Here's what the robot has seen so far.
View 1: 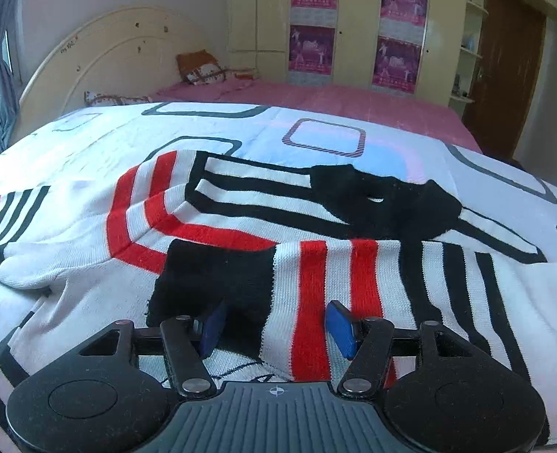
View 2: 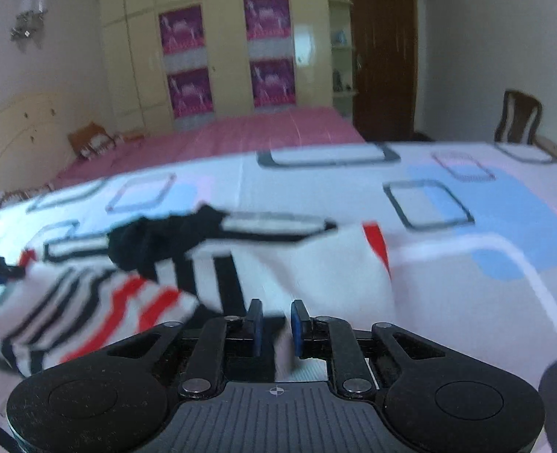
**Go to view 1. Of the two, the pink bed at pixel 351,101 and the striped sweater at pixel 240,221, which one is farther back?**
pink bed

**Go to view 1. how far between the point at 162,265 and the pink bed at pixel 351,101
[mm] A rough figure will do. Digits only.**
1453

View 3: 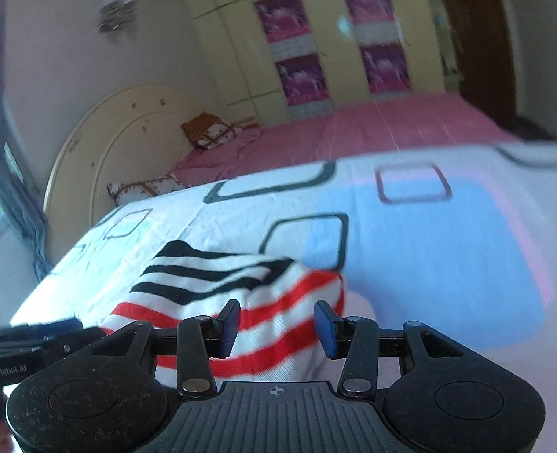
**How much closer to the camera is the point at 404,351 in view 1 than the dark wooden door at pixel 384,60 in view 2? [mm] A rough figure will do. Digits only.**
2414

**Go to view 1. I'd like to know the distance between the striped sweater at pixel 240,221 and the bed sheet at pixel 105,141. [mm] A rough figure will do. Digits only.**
312

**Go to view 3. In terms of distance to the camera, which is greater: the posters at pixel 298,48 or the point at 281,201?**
posters at pixel 298,48

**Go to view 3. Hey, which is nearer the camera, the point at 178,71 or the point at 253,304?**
point at 253,304

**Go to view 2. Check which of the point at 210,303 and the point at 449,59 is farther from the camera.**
point at 449,59

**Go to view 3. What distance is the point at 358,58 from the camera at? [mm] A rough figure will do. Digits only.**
1938

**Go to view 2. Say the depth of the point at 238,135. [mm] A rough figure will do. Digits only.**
1412

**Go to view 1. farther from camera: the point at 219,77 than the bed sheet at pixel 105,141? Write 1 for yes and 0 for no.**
1

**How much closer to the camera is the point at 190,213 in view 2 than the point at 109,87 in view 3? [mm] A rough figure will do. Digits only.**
849

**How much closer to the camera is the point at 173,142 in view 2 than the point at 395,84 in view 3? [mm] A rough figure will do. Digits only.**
371

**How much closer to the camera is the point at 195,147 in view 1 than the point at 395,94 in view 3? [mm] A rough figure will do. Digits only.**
1718

